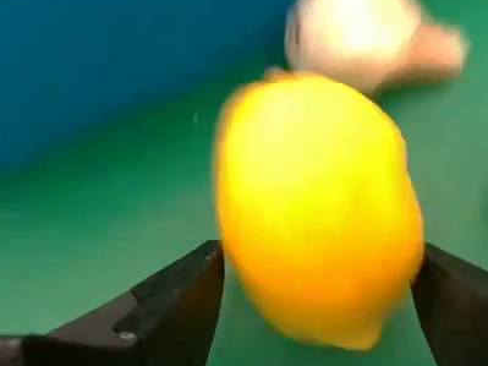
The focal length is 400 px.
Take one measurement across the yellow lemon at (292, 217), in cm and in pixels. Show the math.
Real span ≈ 4.6 cm
Endpoints: (220, 231), (415, 194)
Span in the image = √((415 - 220)² + (231 - 194)²) = 198 px
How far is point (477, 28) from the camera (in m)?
0.16
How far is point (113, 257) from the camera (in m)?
0.13
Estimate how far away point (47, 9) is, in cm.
9.1
